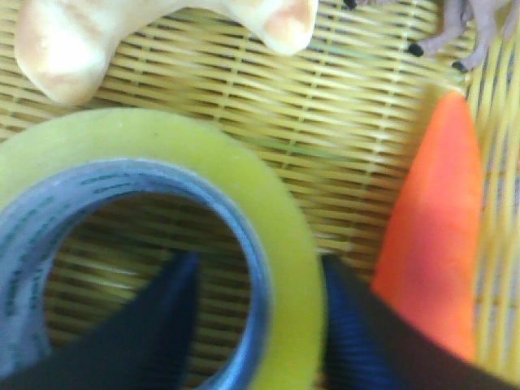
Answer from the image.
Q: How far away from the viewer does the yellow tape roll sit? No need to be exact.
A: 10 centimetres
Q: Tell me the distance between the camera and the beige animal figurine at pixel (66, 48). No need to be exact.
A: 14 centimetres
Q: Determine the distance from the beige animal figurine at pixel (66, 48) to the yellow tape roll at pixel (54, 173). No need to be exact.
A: 6 centimetres
